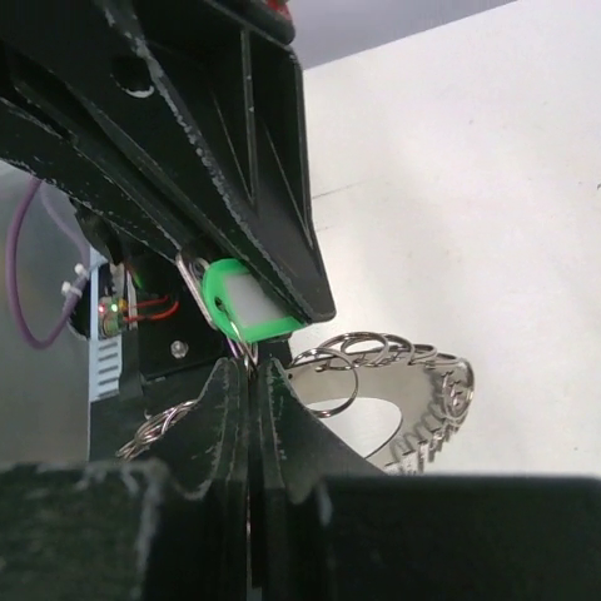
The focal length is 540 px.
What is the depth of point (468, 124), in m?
0.504
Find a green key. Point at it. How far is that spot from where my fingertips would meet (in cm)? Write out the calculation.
Where the fingertips would meet: pixel (251, 369), depth ≈ 14.9 cm
Green key: pixel (249, 316), depth ≈ 13.9 cm
Forward = object depth - fingertip depth = 13.9 - 14.9 = -1.0 cm
Right of the fingertips ≈ 0.0 cm
Down from the fingertips ≈ -1.5 cm
Distance = sqrt(forward^2 + right^2 + down^2) = sqrt((-1.0)^2 + 0.0^2 + (-1.5)^2) = 1.8 cm
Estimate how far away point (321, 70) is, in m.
0.616
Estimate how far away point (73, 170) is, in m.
0.131
